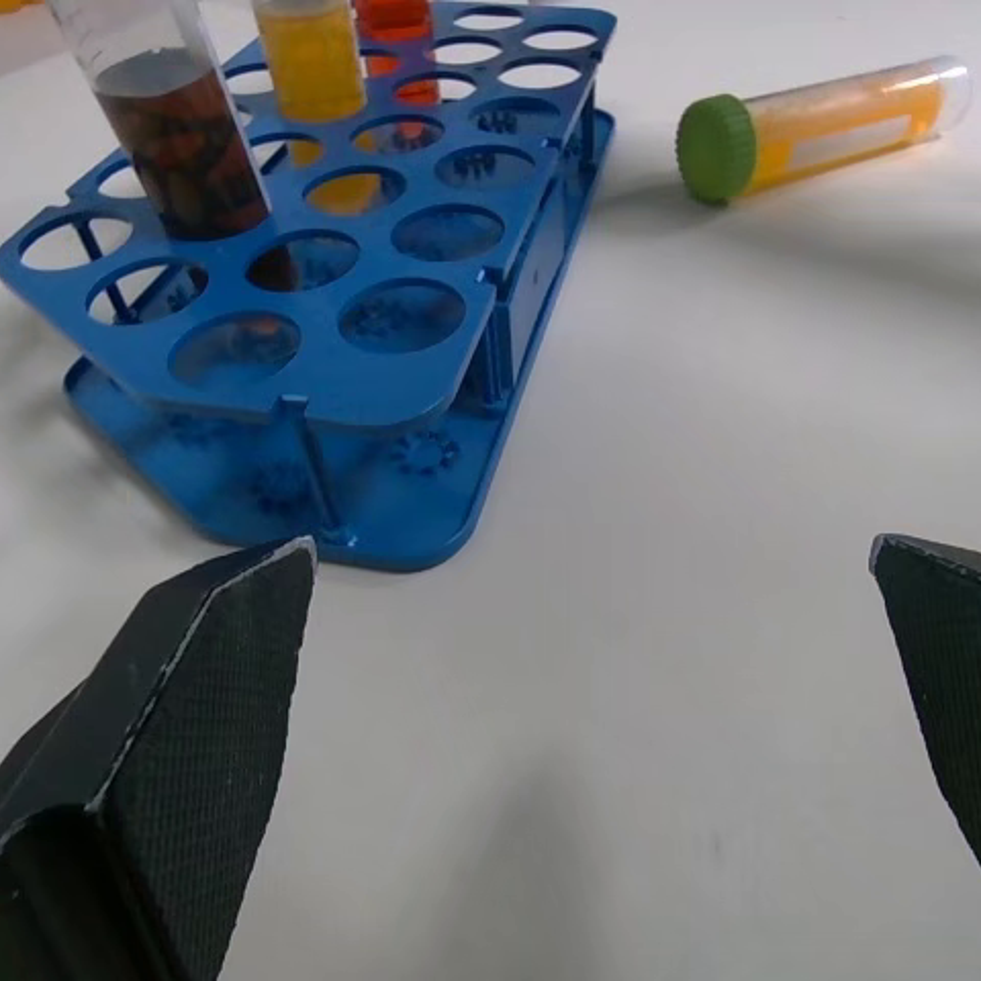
Would the yellow test tube near 738,148 go between two walls 0.5 inches apart?
no

